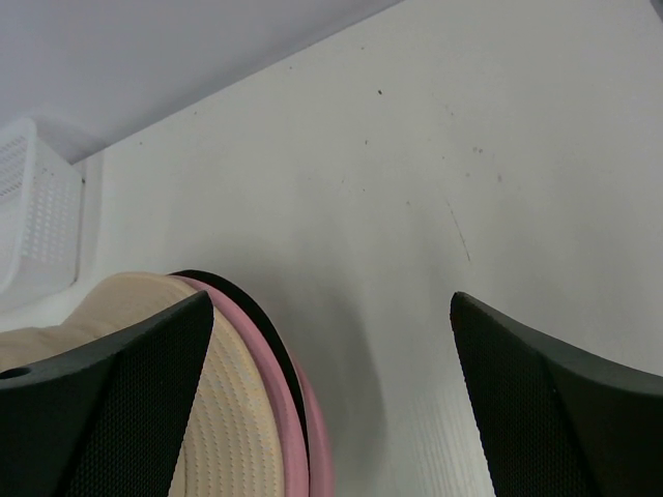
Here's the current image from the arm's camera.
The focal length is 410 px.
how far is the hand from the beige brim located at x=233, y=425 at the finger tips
158 mm.
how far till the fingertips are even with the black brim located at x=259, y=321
64 mm.
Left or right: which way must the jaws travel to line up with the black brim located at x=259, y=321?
Left.
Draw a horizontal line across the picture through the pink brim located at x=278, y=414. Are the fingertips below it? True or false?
False.
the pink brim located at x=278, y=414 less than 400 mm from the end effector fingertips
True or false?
True.
